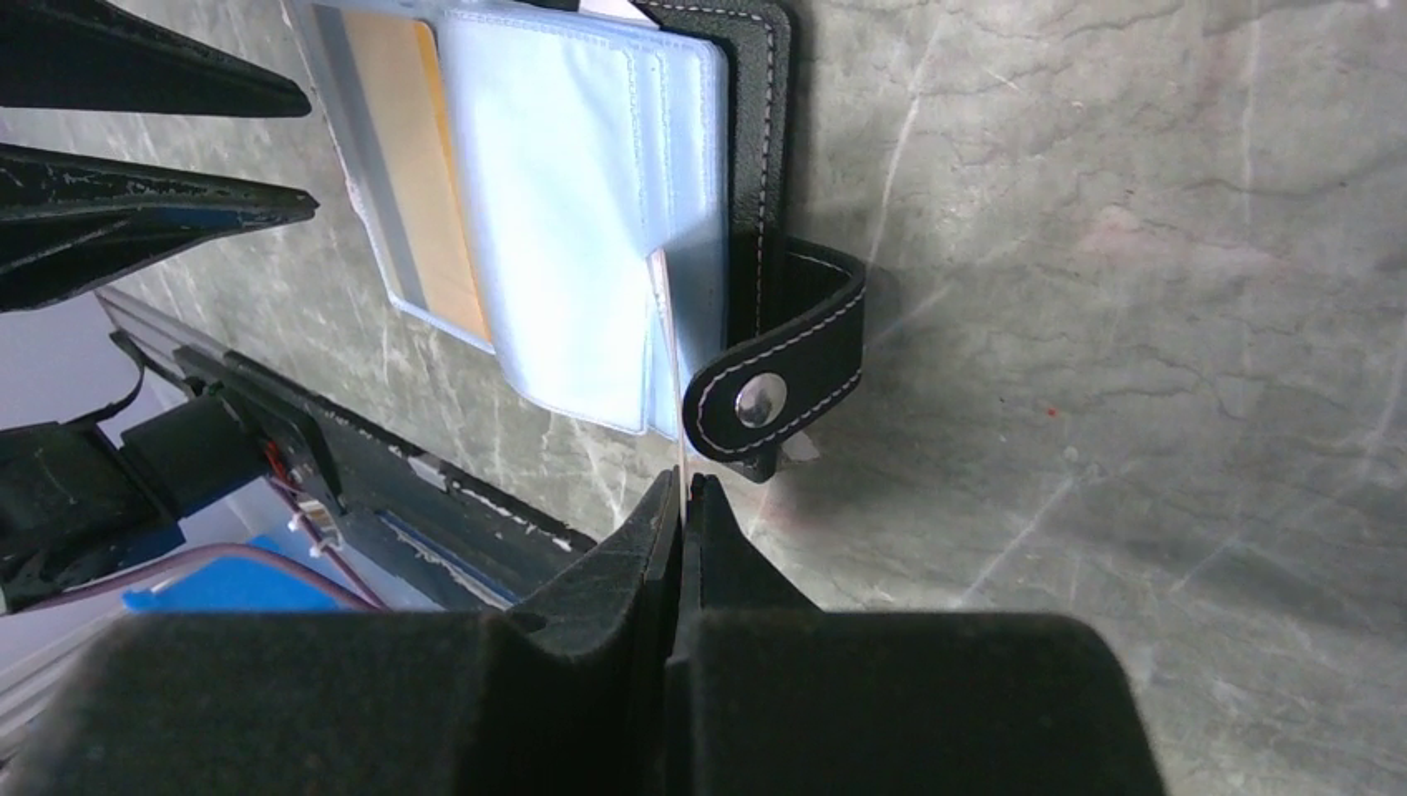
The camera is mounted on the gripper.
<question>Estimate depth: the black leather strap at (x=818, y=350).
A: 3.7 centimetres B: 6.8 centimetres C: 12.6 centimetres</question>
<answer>C</answer>
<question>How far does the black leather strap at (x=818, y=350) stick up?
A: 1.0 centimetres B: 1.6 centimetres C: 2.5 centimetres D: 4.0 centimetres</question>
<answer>D</answer>
